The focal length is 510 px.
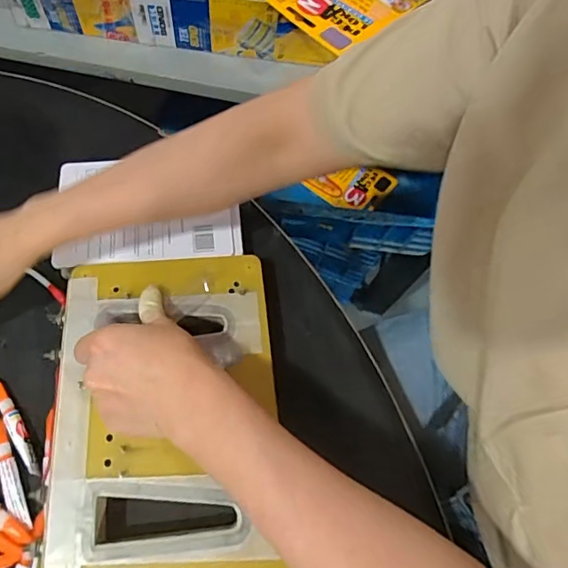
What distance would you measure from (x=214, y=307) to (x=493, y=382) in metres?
0.221

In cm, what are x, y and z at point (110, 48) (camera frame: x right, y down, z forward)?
(-21.6, -29.4, 56.2)

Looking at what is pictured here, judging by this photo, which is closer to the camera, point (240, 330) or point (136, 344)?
point (136, 344)

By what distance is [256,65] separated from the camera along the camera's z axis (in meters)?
0.575

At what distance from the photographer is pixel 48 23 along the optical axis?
54.3cm

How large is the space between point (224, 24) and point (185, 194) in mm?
280

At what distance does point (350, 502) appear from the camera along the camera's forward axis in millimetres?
300

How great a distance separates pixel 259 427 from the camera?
0.316m

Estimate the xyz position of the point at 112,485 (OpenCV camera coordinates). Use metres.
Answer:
(-0.127, 0.140, 0.382)

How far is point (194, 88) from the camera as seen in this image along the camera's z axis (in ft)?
1.840

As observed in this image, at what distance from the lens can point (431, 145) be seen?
0.997 ft

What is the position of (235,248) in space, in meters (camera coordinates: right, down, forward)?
(-0.047, -0.035, 0.459)

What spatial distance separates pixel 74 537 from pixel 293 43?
50.1 cm

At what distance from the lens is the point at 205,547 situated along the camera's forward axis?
38.0cm

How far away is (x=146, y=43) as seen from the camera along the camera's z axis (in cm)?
56.3

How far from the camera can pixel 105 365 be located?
344 mm

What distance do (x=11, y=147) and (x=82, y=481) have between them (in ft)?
1.154

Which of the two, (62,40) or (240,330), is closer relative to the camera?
(240,330)

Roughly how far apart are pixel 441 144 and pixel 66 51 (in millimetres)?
475

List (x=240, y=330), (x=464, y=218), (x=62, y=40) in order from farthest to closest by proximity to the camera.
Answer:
(x=62, y=40), (x=240, y=330), (x=464, y=218)

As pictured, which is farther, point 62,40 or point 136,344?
point 62,40

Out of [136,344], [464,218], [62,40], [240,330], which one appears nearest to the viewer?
[464,218]

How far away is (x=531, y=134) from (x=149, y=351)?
0.823ft
